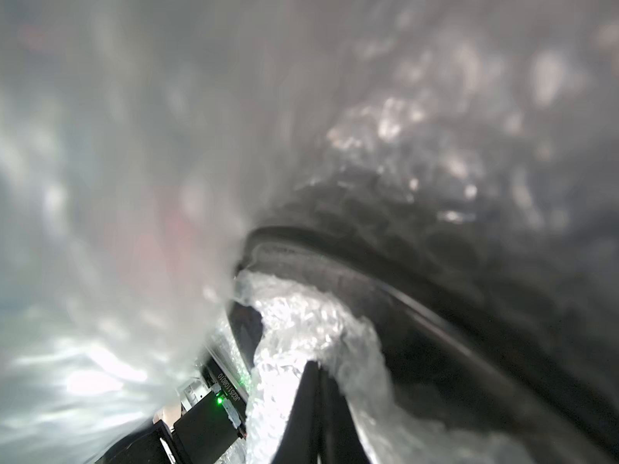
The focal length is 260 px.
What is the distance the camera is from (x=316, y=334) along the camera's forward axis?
9.6 cm

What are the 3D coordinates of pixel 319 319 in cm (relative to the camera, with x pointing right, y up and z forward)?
(0.4, -3.0, 9.7)

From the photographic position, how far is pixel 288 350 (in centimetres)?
10.2

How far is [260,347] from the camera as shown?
114 mm

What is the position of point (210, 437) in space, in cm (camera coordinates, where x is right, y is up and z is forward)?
(-11.8, -22.7, 30.8)

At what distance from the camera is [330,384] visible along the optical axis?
81 mm

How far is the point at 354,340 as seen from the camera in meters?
0.089

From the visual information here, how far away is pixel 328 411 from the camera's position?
0.238 ft

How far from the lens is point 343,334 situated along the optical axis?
0.091 m

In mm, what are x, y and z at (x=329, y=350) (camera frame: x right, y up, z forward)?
(7, -38, 91)

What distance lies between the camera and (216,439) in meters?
0.307

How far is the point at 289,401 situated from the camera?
10.5 centimetres
